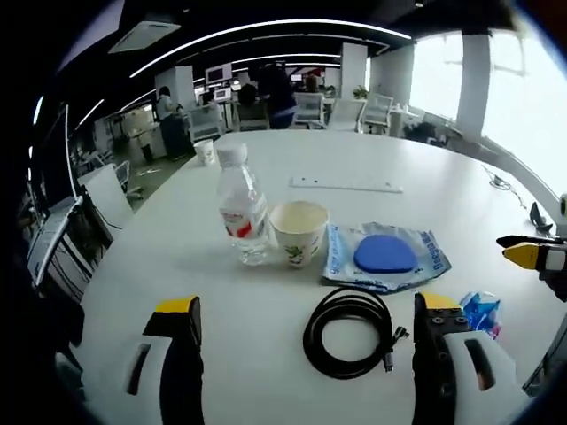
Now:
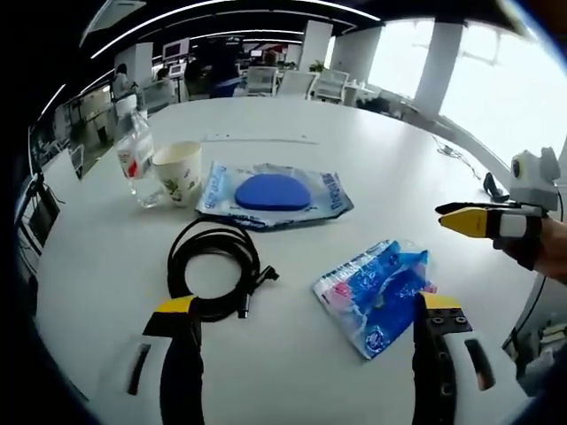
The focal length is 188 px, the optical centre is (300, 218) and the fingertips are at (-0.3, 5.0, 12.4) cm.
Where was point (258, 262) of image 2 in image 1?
[390, 325]
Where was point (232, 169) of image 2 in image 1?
[344, 229]
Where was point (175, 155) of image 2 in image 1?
[292, 216]
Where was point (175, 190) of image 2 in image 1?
[298, 255]
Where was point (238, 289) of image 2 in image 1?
[378, 350]
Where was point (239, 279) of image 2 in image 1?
[378, 342]
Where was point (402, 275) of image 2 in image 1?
[483, 322]
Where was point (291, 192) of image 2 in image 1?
[400, 254]
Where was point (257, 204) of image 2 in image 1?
[377, 268]
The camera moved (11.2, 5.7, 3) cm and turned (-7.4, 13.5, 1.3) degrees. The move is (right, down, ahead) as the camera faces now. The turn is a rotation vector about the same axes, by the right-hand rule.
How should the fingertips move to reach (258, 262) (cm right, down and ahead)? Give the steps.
Match in image 1: (390, 325)
Lens distortion: too large to triangulate
Depth by eye ≈ 19.4 cm
Right of the camera ≈ -4.6 cm
Down from the camera ≈ 4.8 cm
Offset = (right, down, depth) − fingertips = (-4.6, 4.8, 19.4) − (-0.3, 5.0, 12.4) = (-4.3, -0.2, 7.0) cm
Would the fingertips close on that exact spot? no
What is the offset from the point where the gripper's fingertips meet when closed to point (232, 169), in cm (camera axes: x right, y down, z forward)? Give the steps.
Match in image 1: (344, 229)
Lens distortion: too large to triangulate
Depth by eye ≈ 29.2 cm
Right of the camera ≈ -11.5 cm
Down from the camera ≈ -8.2 cm
Offset = (right, down, depth) − fingertips = (-11.5, -8.2, 29.2) − (-0.3, 5.0, 12.4) = (-11.2, -13.2, 16.8) cm
Would the fingertips close on that exact spot? no
